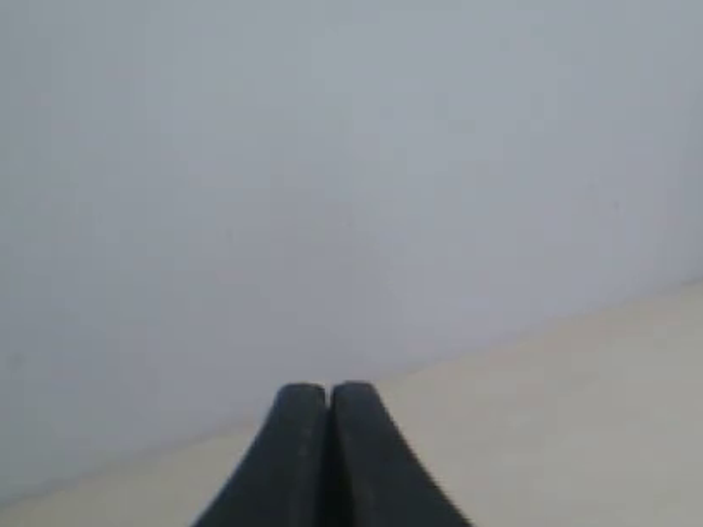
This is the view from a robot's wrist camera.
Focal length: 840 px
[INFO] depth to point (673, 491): 476 millimetres
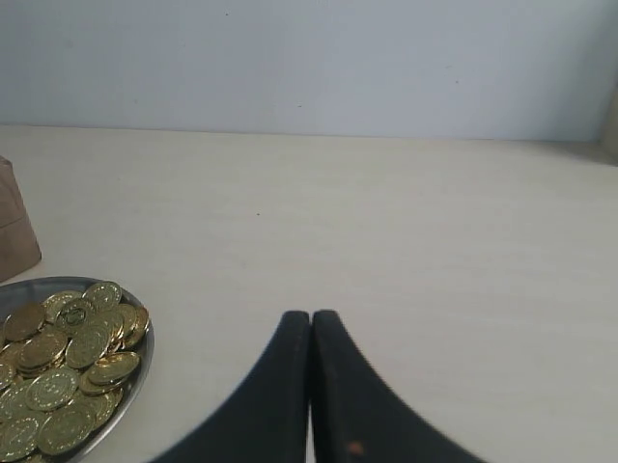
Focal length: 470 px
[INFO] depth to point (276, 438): 65 millimetres
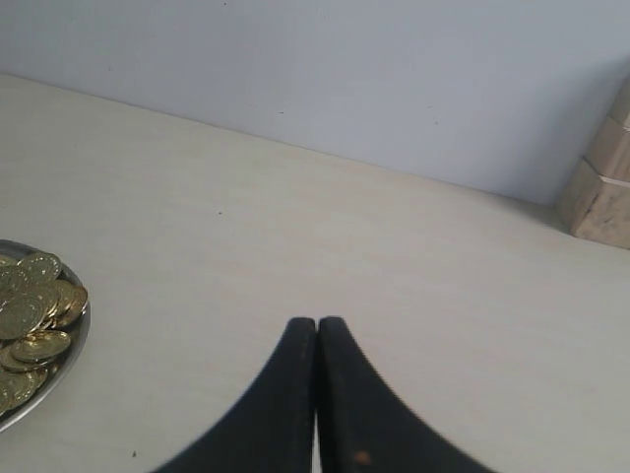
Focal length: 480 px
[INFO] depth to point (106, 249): 421 millimetres
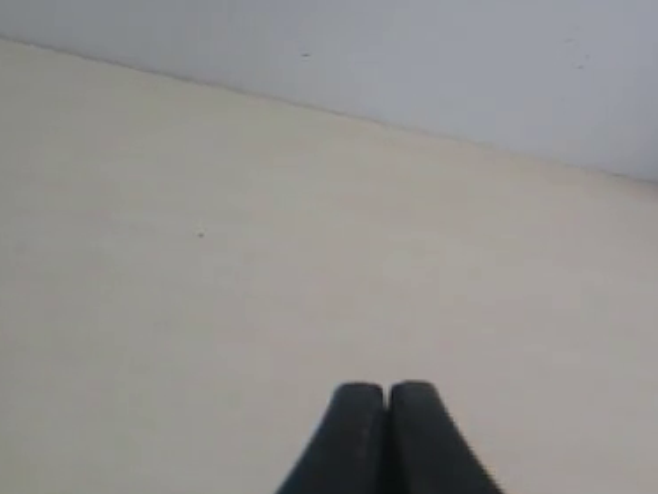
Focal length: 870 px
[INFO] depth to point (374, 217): 564 millimetres
